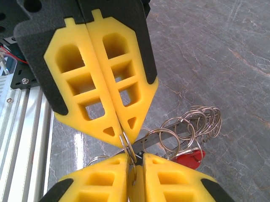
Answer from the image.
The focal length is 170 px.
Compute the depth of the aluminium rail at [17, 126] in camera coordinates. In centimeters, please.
Roughly 30.6cm.
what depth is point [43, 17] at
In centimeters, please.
Roughly 6.4cm.
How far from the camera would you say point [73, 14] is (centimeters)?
Roughly 6.6cm.
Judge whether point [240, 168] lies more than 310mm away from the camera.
Nope.
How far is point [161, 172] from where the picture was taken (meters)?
Roughly 0.070m.
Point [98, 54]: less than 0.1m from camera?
Yep.
